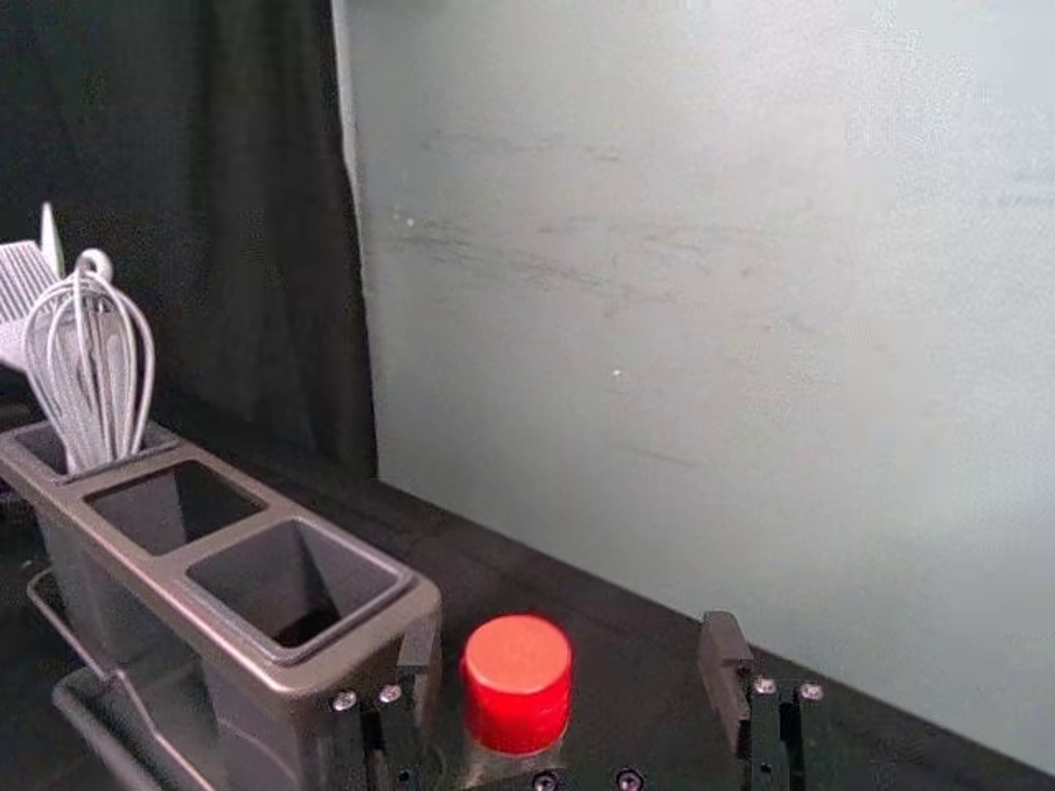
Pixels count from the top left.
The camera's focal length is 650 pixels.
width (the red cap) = 29 millimeters
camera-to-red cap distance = 166 millimeters
